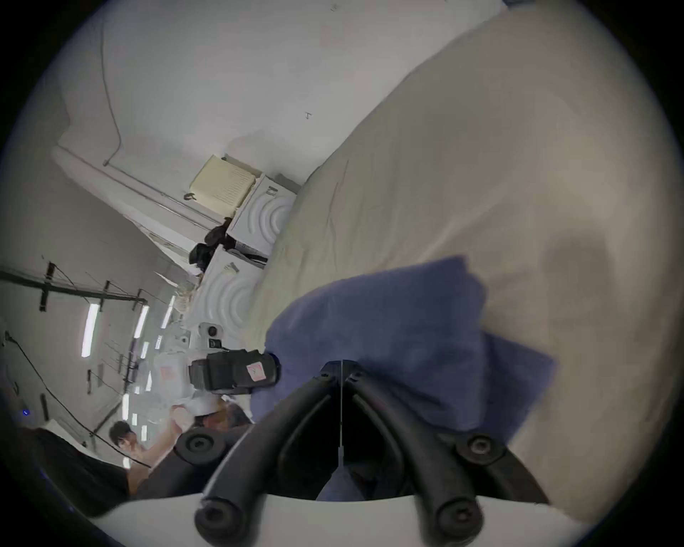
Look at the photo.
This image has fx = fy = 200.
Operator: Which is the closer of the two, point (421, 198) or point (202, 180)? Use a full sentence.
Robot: Of the two, point (421, 198) and point (202, 180), the one nearest the camera is point (421, 198).
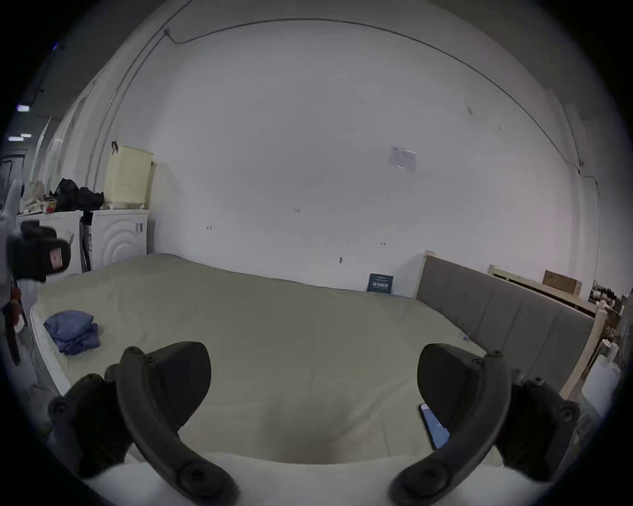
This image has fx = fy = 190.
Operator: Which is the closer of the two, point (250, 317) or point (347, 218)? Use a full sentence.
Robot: Of the two, point (250, 317) and point (347, 218), the one nearest the camera is point (250, 317).
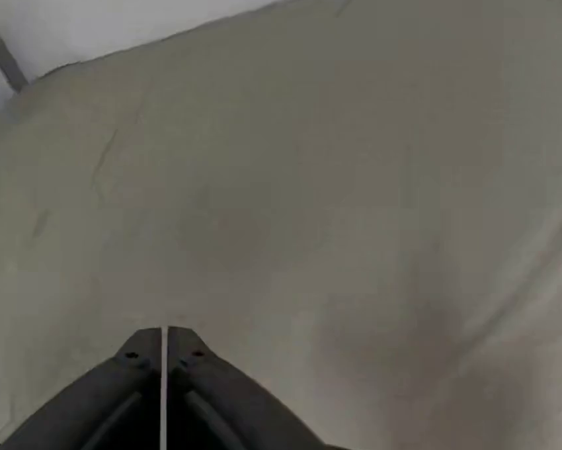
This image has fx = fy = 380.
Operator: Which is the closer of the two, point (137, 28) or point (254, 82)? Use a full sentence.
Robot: Of the two, point (137, 28) and point (254, 82), the one nearest the camera is point (254, 82).
